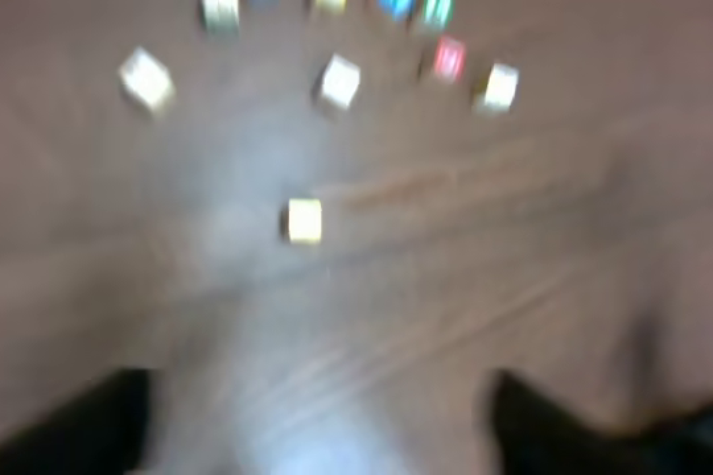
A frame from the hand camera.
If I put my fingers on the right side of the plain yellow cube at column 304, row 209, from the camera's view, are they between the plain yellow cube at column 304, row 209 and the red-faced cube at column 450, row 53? yes
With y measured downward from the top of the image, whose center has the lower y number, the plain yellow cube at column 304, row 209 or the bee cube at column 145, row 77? the bee cube
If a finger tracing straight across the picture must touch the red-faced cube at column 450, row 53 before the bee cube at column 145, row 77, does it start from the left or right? right
